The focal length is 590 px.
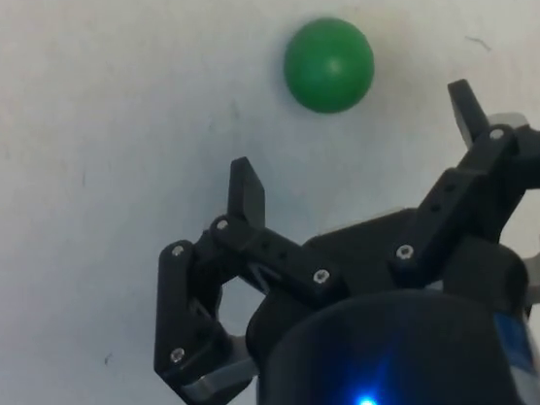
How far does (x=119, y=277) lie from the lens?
40.3 cm

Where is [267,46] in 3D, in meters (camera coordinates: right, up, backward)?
(-0.001, 0.080, -0.303)

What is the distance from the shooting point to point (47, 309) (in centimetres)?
42.1

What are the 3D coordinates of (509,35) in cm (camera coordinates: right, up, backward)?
(12.2, 8.5, -30.3)

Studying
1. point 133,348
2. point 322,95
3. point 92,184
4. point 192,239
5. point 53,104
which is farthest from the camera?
point 133,348

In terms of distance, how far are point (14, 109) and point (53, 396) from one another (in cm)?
27.1

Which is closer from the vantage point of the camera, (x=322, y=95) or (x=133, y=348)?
(x=322, y=95)

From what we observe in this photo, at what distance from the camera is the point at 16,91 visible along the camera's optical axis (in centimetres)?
31.4

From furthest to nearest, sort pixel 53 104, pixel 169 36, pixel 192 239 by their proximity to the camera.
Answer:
pixel 192 239
pixel 53 104
pixel 169 36

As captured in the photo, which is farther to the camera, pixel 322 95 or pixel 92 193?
pixel 92 193

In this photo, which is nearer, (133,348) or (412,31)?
(412,31)

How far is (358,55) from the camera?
0.270 m

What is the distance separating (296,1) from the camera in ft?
0.948

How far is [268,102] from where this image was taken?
323 millimetres

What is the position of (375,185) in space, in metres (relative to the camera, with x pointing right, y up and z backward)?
(0.065, 0.010, -0.361)

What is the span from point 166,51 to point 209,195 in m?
0.094

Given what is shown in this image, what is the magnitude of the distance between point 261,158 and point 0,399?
320mm

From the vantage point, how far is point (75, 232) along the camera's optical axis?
0.377 meters

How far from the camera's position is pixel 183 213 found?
36.9 centimetres

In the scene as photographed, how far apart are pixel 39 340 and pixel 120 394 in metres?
0.089

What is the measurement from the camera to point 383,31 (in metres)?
0.300

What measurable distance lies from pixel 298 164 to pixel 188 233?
0.285ft

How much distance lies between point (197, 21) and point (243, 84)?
0.132 ft
